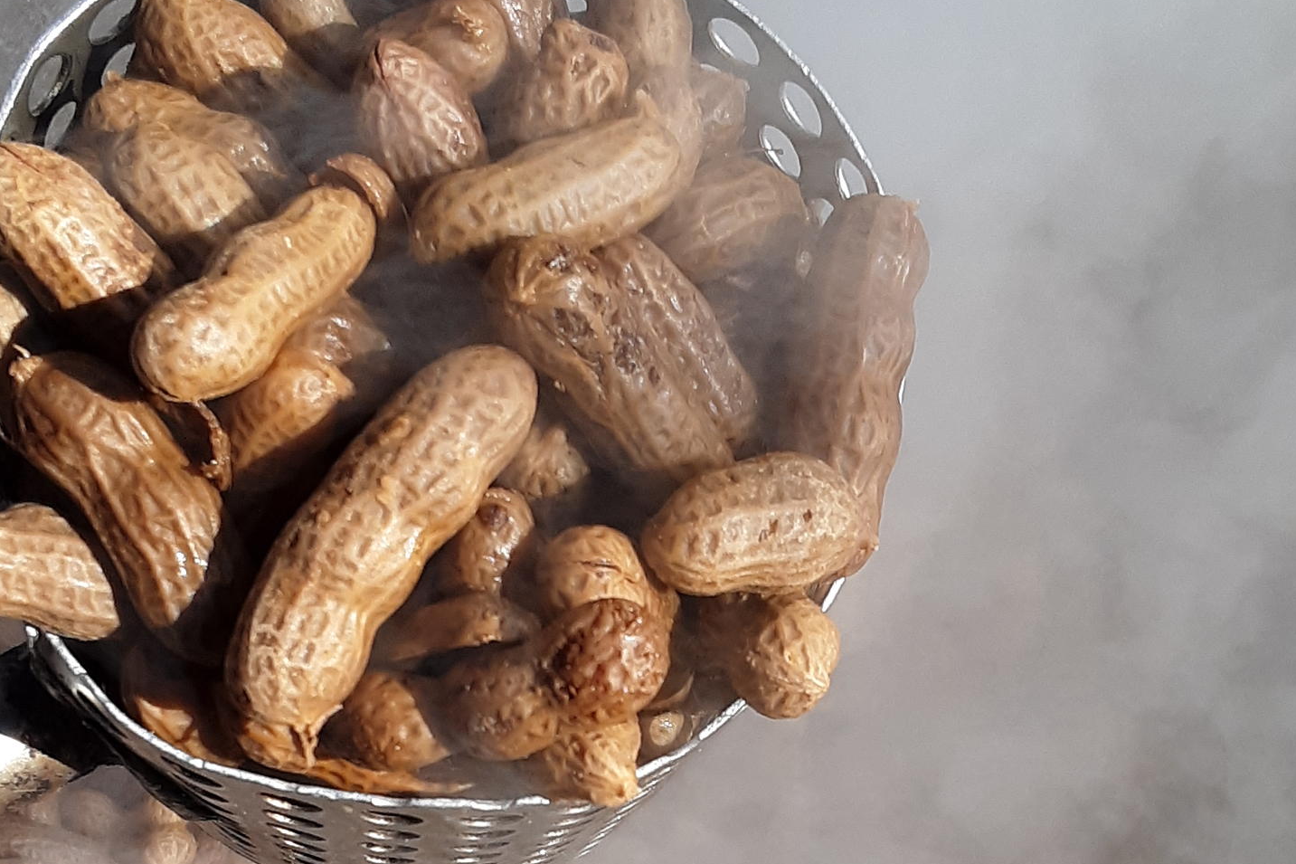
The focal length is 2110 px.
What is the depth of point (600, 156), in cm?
32.8
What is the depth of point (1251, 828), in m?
0.447
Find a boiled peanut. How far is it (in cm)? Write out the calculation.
Position in the image: (372, 542)
Edges: (241, 740), (501, 351)
Span in pixels = sqrt((501 - 241)**2 + (740 - 351)**2) = 468 px
True span ~ 6.7 cm
Distance from the camera = focal length * true span / span in pixels = 2110 * 6.7 / 468 = 30.2 cm
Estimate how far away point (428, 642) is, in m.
0.310
